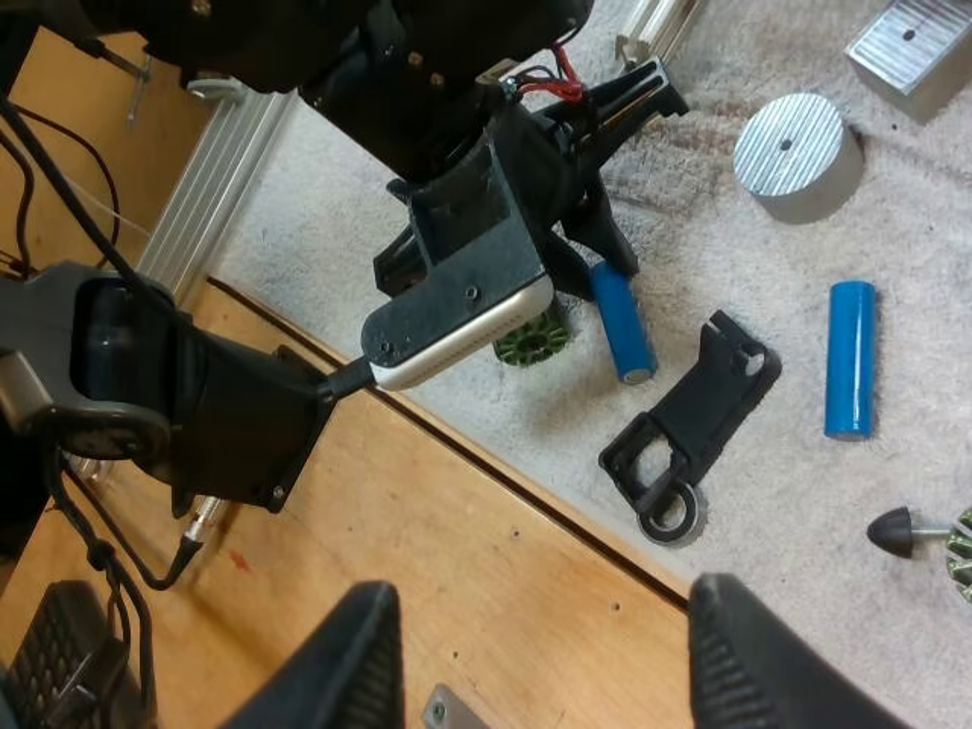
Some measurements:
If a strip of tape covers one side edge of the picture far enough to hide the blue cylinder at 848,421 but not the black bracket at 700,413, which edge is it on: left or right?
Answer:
right
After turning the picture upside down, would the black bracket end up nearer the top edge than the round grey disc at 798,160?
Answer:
yes
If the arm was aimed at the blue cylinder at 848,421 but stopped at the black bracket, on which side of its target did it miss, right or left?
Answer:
left
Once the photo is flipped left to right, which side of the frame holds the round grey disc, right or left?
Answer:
left
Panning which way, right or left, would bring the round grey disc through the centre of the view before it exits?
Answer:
right
